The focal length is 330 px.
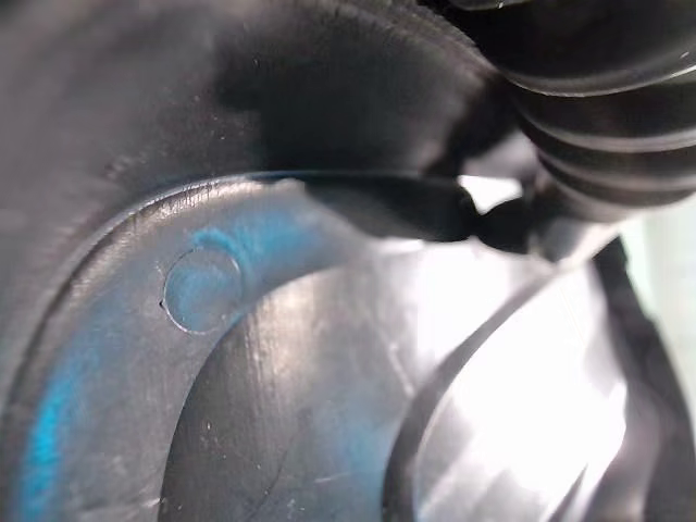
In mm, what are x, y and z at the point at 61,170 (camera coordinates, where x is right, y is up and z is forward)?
(-55, 19, 60)

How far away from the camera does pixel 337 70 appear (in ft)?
0.227

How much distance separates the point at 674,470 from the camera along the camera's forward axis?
0.152 m

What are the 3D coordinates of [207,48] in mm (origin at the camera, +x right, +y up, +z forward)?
(-28, 41, 60)

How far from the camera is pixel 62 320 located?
6.6 cm

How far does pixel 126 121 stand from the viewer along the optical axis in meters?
0.063

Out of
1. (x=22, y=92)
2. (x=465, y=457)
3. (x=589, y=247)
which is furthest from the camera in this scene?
(x=465, y=457)

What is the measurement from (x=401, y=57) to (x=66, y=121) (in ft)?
0.214

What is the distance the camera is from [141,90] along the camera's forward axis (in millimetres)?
61

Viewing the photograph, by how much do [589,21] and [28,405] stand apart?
4.39 inches

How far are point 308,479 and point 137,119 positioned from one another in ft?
0.281

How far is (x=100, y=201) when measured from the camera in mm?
67

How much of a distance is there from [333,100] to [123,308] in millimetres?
65

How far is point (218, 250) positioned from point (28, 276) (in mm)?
33

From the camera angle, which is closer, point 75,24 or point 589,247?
point 75,24

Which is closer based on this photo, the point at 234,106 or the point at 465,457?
the point at 234,106

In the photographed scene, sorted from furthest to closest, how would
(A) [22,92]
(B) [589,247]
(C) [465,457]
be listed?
(C) [465,457] > (B) [589,247] > (A) [22,92]

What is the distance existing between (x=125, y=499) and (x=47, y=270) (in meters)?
0.051

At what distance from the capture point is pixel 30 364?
6.2 centimetres

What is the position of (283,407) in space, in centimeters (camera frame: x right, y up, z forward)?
(-1.8, -3.1, 7.6)

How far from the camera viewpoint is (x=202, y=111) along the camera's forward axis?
0.068 metres

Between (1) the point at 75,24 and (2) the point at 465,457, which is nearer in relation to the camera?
(1) the point at 75,24

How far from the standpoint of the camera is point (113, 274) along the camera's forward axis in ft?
0.231
